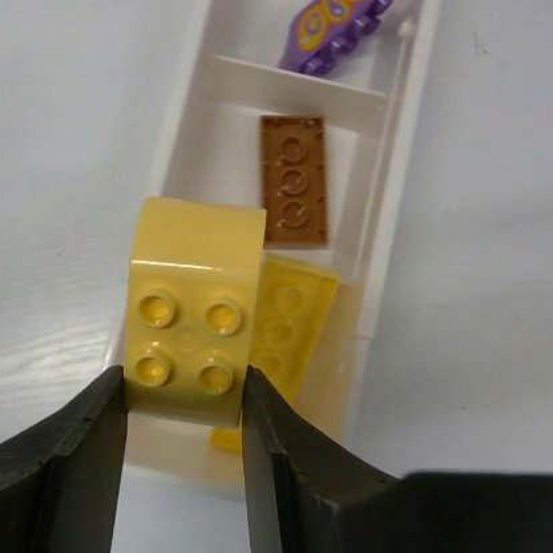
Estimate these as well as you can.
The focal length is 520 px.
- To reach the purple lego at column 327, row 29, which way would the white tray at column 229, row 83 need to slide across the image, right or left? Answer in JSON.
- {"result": "right"}
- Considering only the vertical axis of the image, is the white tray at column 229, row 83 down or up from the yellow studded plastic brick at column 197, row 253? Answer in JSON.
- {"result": "up"}
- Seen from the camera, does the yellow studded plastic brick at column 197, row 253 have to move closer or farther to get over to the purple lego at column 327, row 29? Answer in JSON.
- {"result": "farther"}
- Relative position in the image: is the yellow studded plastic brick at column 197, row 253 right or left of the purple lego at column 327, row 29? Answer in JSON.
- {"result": "left"}
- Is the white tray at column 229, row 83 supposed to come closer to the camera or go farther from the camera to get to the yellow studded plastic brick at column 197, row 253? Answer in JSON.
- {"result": "closer"}
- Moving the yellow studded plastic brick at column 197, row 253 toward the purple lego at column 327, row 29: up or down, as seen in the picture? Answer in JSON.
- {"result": "up"}
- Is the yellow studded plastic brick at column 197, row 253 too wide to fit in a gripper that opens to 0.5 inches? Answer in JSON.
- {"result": true}
